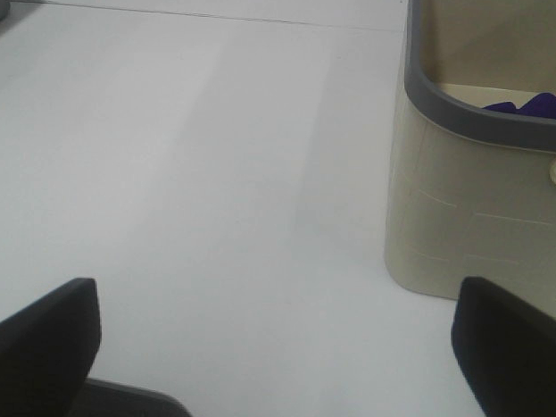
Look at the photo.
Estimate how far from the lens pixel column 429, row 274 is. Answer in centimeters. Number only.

37.1

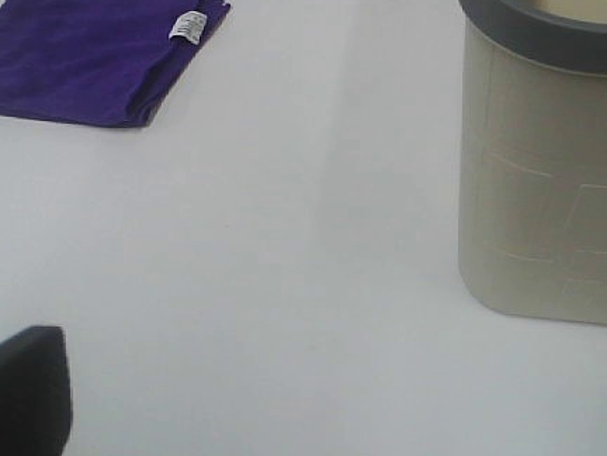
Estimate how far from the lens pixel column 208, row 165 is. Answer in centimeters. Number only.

49.0

